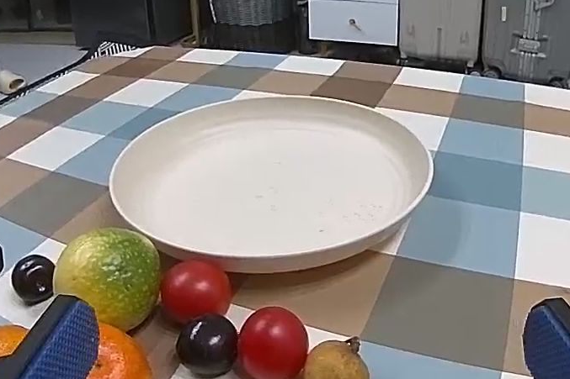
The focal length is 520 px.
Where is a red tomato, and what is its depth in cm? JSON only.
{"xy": [275, 344], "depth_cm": 18.8}
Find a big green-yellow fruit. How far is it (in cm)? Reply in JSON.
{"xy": [111, 268], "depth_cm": 20.3}
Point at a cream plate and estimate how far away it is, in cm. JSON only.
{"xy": [266, 184], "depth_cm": 33.4}
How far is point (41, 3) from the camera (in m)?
2.47
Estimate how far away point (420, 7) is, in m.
1.75
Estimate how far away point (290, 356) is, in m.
0.19
